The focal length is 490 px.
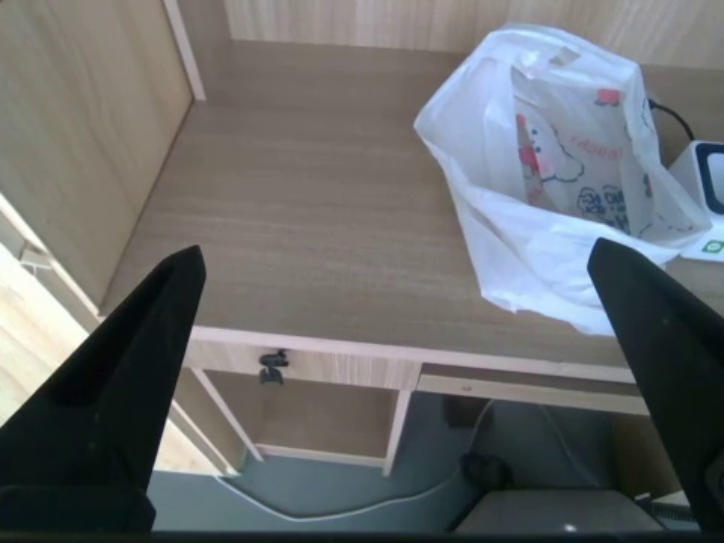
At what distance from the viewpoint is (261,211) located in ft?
1.765

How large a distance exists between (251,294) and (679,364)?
416 mm

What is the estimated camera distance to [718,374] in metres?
0.086

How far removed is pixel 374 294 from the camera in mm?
482

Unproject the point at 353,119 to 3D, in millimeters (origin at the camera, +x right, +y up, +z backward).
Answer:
(-12, 186, -627)

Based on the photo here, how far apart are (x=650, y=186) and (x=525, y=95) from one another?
0.179 m

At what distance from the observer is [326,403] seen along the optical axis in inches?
39.72

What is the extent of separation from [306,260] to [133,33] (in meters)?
0.275

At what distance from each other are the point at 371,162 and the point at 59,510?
21.43 inches

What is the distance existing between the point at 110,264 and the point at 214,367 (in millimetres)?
165

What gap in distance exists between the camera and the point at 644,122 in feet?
1.715

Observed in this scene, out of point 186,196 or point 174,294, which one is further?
point 186,196

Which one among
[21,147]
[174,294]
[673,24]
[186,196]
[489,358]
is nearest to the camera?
[174,294]

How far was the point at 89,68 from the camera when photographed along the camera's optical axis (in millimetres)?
421

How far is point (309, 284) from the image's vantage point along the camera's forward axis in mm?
487

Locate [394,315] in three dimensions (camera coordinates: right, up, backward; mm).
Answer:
(29, -42, -469)

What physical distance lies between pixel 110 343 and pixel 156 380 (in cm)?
1.4

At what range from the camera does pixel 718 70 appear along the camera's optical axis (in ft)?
2.287

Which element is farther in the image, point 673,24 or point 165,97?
point 673,24

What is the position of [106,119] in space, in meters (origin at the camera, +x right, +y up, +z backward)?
(-0.231, 0.137, -0.450)

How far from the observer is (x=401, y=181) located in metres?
0.568

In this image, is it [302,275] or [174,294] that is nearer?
[174,294]

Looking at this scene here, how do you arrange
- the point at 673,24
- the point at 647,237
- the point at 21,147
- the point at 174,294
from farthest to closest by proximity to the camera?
the point at 673,24 > the point at 647,237 > the point at 21,147 > the point at 174,294
